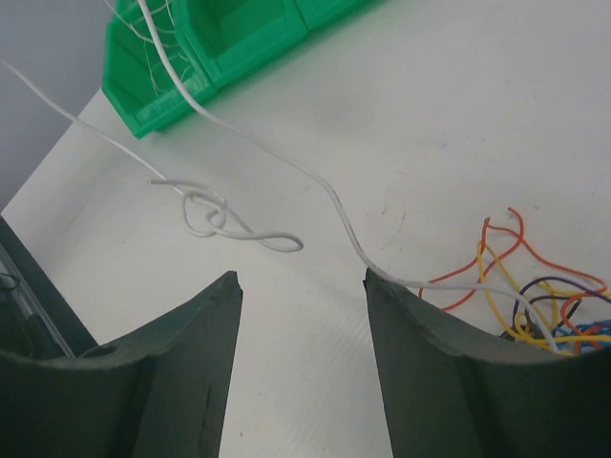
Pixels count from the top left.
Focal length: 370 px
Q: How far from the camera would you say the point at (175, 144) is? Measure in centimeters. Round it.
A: Looks like 45 centimeters.
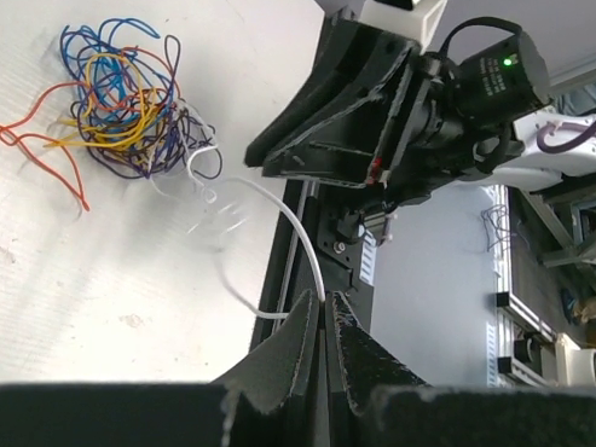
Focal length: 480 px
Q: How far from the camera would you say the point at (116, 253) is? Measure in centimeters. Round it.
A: Looks like 36 centimeters.
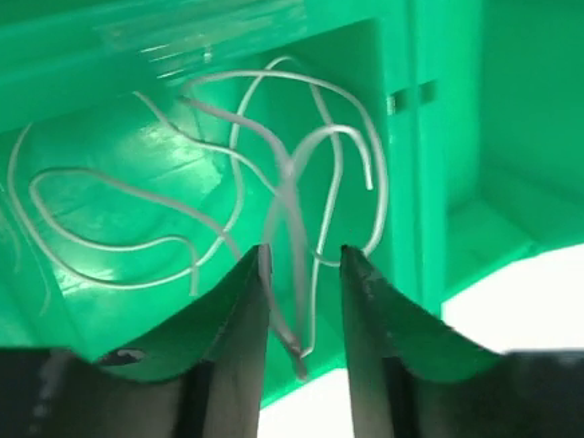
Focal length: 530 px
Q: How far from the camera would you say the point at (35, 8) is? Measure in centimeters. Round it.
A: Looks like 16 centimeters.
